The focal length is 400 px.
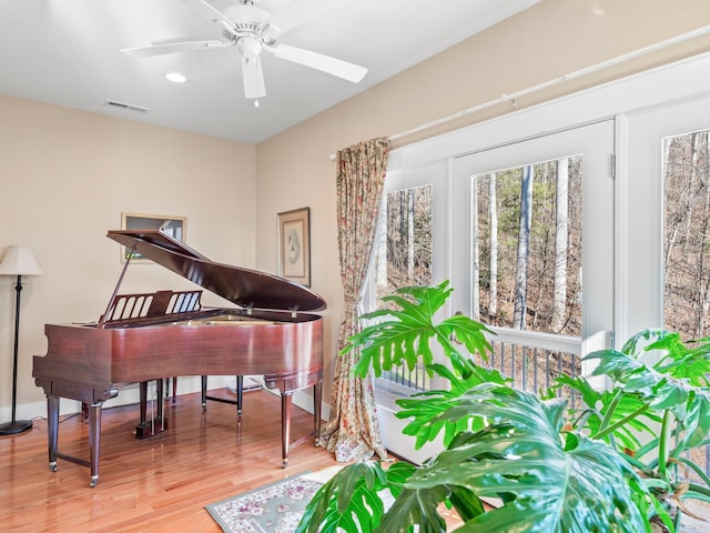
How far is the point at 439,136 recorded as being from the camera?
2.64m

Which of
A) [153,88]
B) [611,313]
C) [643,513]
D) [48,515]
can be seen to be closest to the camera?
[643,513]

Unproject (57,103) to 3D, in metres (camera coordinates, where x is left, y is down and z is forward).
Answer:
(2.70, -1.47, 3.60)

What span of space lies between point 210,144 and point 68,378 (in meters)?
2.90

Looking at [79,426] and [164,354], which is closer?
[164,354]

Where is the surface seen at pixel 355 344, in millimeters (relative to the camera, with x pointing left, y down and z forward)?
(-2, 241, 1219)

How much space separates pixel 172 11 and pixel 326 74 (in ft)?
3.68

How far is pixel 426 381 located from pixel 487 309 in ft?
2.52

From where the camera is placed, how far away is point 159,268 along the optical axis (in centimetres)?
418

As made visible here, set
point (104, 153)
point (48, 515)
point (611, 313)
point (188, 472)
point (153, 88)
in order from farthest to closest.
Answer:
point (104, 153)
point (153, 88)
point (188, 472)
point (48, 515)
point (611, 313)

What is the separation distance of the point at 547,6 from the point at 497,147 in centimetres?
73

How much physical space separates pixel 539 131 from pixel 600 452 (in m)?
1.93

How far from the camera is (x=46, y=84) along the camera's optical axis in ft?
10.5

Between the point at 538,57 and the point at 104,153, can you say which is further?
the point at 104,153

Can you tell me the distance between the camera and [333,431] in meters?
3.10

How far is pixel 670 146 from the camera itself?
67.9 inches

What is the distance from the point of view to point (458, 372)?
1.09 m

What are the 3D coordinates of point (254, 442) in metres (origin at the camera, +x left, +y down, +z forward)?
(0.80, 1.40, 3.15)

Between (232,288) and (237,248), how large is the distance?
134cm

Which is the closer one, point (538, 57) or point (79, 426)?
point (538, 57)

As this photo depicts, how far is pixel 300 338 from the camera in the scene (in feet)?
9.28

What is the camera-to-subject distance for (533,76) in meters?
2.15

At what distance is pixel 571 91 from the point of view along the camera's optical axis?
2.00 metres
